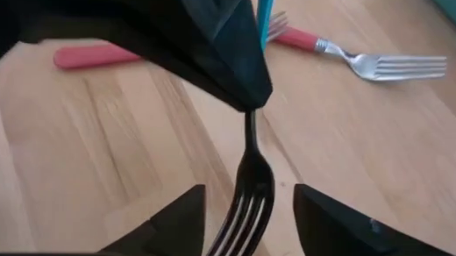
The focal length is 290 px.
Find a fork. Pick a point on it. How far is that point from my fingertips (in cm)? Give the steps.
Where the fingertips would meet: pixel (250, 193), depth: about 10.9 cm
Fork: pixel (374, 67), depth: about 23.7 cm
Forward = object depth - fingertip depth = 23.7 - 10.9 = 12.8 cm
Right of the fingertips: about 11.7 cm
Down from the fingertips: about -8.4 cm
Distance = sqrt(forward^2 + right^2 + down^2) = sqrt(12.8^2 + 11.7^2 + (-8.4)^2) = 19.3 cm
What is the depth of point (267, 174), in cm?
11.1
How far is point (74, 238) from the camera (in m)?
0.190
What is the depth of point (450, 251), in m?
0.187
